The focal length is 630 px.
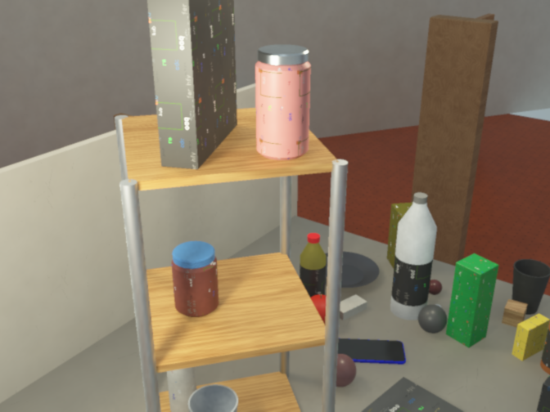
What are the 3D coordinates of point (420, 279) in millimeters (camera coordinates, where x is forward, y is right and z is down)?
(1461, 339, 173)

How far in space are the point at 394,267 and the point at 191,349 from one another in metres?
0.691

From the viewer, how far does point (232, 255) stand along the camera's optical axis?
5.875ft

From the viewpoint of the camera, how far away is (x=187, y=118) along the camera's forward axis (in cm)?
78.7

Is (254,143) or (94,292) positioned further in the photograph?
(94,292)

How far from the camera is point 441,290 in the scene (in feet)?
5.236

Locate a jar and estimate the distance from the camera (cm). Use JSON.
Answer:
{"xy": [282, 101], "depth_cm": 80.4}

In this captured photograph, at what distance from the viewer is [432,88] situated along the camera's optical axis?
2.687m

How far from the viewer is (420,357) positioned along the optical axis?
1383 millimetres

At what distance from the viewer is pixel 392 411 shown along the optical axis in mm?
1212

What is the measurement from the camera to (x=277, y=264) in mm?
1161

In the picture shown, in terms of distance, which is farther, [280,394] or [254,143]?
[280,394]

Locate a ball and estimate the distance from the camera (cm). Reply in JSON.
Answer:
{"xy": [432, 319], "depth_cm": 142.5}

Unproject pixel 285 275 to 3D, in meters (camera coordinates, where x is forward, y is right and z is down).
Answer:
(1.127, 0.018, 0.124)

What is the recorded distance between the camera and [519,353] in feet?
4.502

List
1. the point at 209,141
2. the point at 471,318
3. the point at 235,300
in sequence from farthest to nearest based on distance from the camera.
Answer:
the point at 471,318, the point at 235,300, the point at 209,141

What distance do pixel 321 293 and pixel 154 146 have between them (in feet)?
2.528

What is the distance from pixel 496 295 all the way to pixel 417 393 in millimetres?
470

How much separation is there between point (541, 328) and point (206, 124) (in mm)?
935
